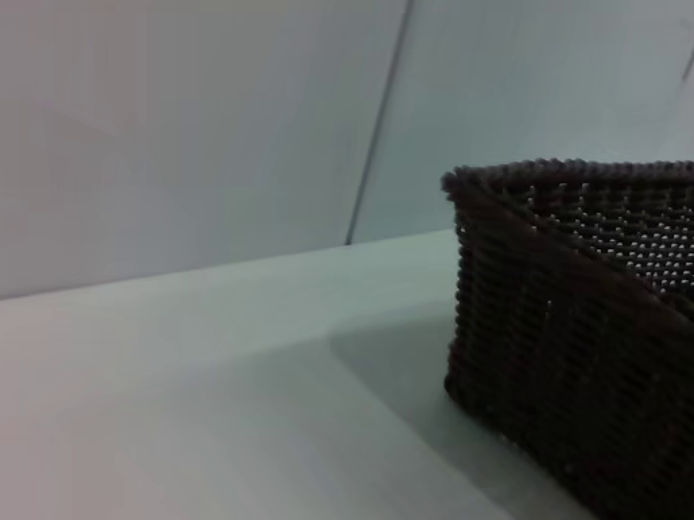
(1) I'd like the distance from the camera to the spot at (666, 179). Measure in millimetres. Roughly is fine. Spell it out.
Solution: Five hundred fifty-three millimetres.
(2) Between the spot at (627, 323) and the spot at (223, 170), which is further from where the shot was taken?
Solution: The spot at (223, 170).
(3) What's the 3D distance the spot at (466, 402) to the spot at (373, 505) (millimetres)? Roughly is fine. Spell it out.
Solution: One hundred three millimetres.
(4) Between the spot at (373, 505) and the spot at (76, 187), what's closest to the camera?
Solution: The spot at (373, 505).
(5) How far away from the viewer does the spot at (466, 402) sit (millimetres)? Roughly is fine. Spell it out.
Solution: Four hundred sixty-seven millimetres.
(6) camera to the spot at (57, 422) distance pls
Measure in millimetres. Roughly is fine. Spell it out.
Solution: Three hundred eighty-seven millimetres.
